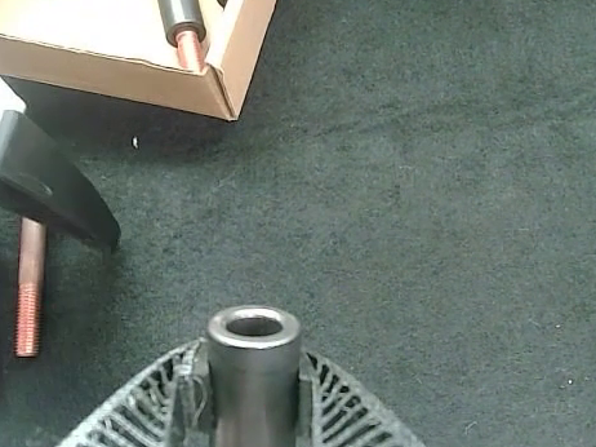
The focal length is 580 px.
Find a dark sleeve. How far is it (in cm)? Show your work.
Position in the image: (253, 415)
Edges: (213, 401), (298, 401)
Span in pixels = 298 - 213 = 85 px
True span ≈ 1.8 cm
Depth = focal length · true span / span in pixels = 580 · 1.8 / 85 = 12.3 cm
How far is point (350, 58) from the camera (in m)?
0.260
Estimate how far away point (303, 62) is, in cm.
26.4
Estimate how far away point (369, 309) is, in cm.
23.0
